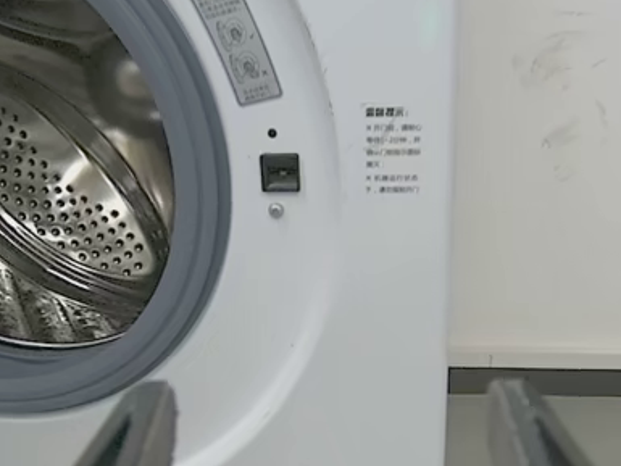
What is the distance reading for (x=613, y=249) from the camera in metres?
1.047

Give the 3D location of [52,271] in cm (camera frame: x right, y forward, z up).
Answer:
(-29.9, 92.5, -4.5)

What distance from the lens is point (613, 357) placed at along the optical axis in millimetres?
1081

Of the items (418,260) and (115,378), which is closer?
(418,260)

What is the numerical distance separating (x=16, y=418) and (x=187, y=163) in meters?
0.231

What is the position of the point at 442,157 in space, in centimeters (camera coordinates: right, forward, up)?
(6.9, 43.4, 3.9)

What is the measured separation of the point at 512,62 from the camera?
99.9cm

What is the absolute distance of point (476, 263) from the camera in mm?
1079

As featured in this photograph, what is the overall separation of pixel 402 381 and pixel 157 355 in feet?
0.533

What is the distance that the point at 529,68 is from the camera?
998 millimetres

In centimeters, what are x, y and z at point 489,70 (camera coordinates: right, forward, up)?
(21.4, 100.5, 19.4)

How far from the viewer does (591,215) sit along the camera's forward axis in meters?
1.039

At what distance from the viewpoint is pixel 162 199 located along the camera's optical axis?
0.878 metres

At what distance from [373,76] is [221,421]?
0.247 metres

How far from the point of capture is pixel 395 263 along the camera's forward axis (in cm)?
45.8

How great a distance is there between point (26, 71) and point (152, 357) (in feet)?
1.547

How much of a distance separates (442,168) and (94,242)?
0.579 m

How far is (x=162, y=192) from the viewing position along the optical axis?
87.8cm

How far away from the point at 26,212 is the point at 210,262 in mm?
498
